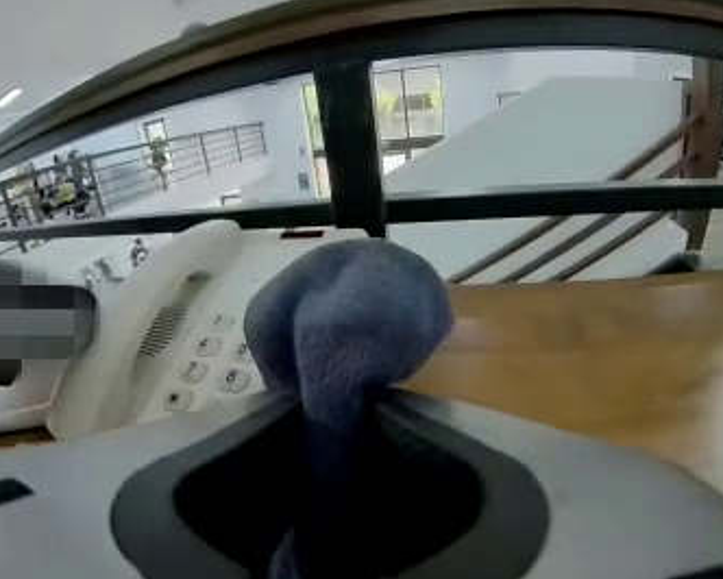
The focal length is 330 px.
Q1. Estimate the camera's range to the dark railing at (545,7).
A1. 207 mm

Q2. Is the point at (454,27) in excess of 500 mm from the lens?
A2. no

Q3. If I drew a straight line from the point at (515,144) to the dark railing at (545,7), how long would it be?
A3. 1790 mm

